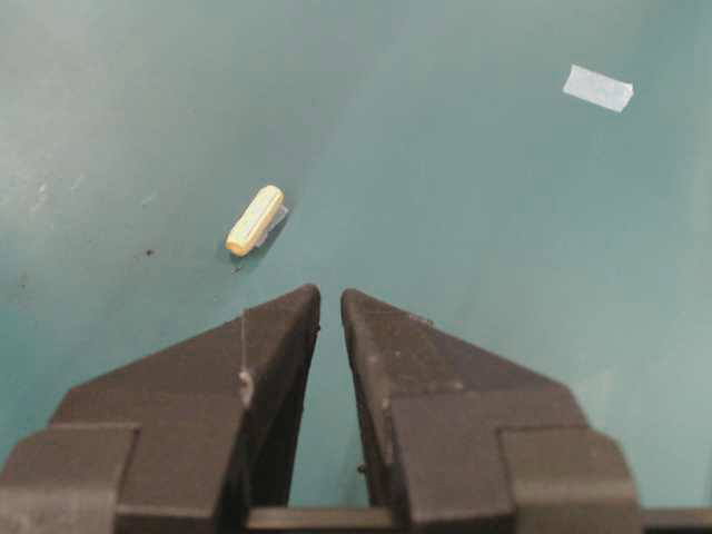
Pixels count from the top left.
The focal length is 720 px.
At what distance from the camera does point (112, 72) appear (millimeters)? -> Approximately 249 millimeters.
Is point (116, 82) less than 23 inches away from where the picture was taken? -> Yes.
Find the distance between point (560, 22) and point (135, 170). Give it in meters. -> Approximately 0.195 meters.
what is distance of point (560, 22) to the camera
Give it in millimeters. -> Approximately 313 millimeters.
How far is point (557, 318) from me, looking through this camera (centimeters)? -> Approximately 23.2 centimeters.
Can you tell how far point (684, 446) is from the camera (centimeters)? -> Approximately 21.6 centimeters.
